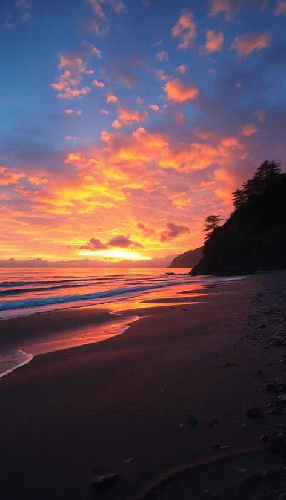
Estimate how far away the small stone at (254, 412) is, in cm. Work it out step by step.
Edge pixels: (244, 413), (261, 413)
True size ≈ 17.7 cm
Size in the image = 261 - 244 = 17 px
Focal length ≈ 280 px
Distance from the camera = focal length * true size / size in the image = 280 * 17.7 / 17 = 291.5 cm
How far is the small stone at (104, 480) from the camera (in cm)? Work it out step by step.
Edge pixels: (91, 482), (117, 477)
True size ≈ 21.0 cm
Size in the image = sqrt((117 - 91)^2 + (482 - 477)^2) = 26 px
Distance from the camera = focal length * true size / size in the image = 280 * 21.0 / 26 = 226.2 cm
